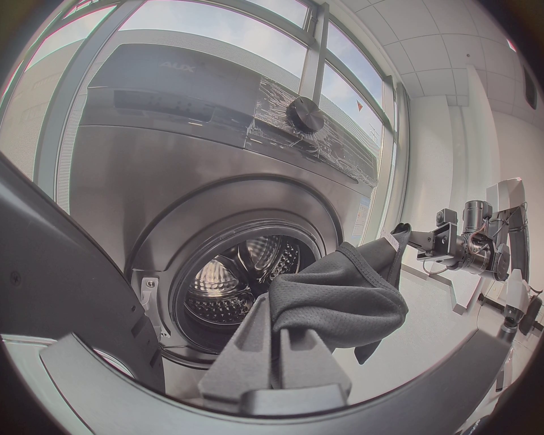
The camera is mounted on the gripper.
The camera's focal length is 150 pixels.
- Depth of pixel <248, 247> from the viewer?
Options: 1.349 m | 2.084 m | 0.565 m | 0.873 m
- 0.565 m
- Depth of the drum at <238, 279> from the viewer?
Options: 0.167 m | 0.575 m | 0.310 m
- 0.575 m
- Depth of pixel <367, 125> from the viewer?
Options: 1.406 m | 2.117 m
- 1.406 m
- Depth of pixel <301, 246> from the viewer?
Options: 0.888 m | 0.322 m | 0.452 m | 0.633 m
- 0.322 m
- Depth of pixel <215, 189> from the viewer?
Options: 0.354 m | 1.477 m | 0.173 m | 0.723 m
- 0.173 m
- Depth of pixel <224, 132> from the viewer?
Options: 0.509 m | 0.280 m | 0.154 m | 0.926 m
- 0.154 m
